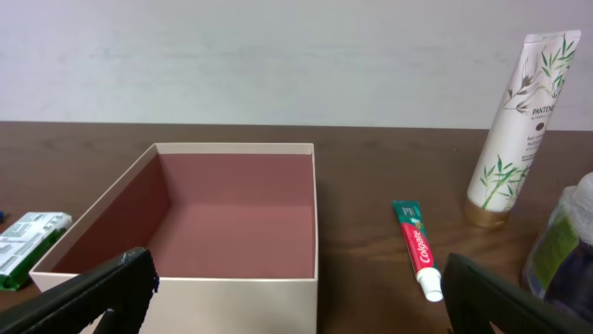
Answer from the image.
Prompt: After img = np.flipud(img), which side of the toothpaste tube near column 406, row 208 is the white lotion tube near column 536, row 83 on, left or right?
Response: Right

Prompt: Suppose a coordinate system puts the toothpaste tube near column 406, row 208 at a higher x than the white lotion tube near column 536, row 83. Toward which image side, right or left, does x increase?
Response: Left

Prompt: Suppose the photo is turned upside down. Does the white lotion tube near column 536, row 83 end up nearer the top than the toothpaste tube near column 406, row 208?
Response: No

